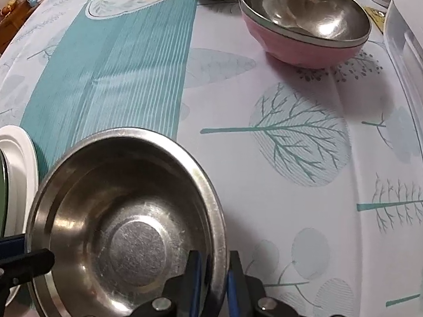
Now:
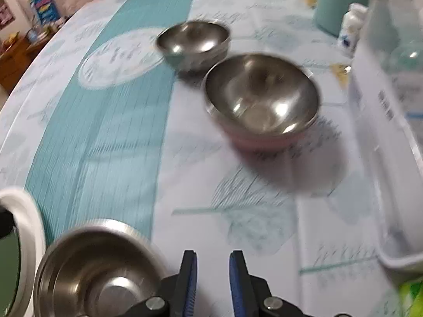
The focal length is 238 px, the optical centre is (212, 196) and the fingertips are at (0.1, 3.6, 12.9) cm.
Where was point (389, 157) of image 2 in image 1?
out of view
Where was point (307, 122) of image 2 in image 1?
[357, 39]
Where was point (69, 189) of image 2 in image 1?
[71, 118]
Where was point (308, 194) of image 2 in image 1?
[359, 122]
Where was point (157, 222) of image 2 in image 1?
[182, 142]
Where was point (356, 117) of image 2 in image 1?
[397, 55]
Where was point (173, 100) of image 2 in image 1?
[197, 21]
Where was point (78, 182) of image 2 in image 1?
[82, 108]
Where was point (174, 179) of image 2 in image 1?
[202, 96]
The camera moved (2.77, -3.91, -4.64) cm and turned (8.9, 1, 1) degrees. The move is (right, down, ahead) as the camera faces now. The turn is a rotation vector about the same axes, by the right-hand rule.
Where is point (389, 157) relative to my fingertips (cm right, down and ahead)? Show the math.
In image 1: out of view, so can't triangulate
Depth by eye ~ 15.2 cm
Right of the camera ~ 14.4 cm
Down from the camera ~ -3.2 cm
From the fingertips = (right, down, depth) - fingertips = (14.4, -3.2, 15.2) - (0.1, 3.6, 12.9) = (14.3, -6.8, 2.3) cm
Is that point where the fingertips would close? no
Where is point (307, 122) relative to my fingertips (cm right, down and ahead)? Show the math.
In image 1: (357, 39)
Lens distortion: too large to triangulate
Depth by eye ~ 19.4 cm
Right of the camera ~ 8.5 cm
Down from the camera ~ -6.6 cm
From the fingertips = (right, down, depth) - fingertips = (8.5, -6.6, 19.4) - (0.1, 3.6, 12.9) = (8.4, -10.2, 6.5) cm
Is that point where the fingertips would close? no
